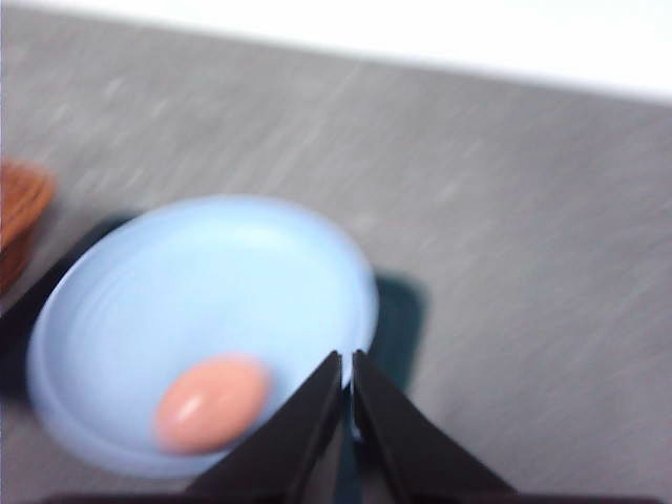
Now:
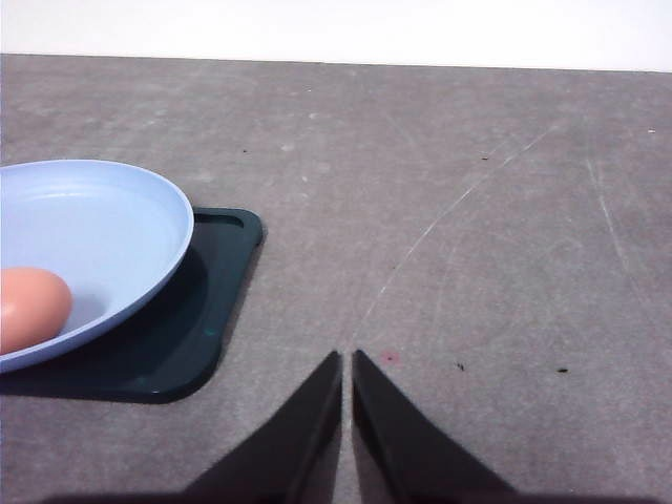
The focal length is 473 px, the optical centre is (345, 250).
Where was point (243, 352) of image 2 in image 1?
hidden
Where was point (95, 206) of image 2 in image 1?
[275, 250]
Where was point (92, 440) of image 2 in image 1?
out of view
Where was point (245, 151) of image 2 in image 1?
[405, 192]
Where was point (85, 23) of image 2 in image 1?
[250, 1]
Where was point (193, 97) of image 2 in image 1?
[351, 106]
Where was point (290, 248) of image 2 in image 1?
[454, 330]
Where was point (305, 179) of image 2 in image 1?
[466, 238]
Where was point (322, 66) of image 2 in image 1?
[481, 77]
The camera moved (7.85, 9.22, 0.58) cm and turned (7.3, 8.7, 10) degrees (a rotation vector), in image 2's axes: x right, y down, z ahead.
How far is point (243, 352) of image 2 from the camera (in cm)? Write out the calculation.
Match in image 1: hidden, so can't triangulate
Depth: about 26.0 cm
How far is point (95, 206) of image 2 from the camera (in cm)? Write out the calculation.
Match in image 1: (275, 250)
Lens distortion: small
Without the rotation = (275, 250) rotated by (-7.3, -8.7, -10) degrees = (205, 331)
Parallax in y = 331 - 206 = 125 px
Pixels from centre = 331 - 250 = 81 px
Depth = (focal length * move down - pixels from centre * move ahead) / parallax = (473 * 9.22 - 81 * 0.58) / 125 = (4361.06 - 46.98) / 125 = 4314.08 / 125 = 34.5 cm
